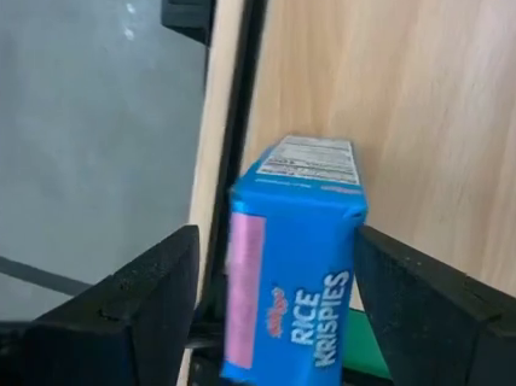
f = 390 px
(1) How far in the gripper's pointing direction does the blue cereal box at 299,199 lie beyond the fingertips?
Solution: 1.2 centimetres forward.
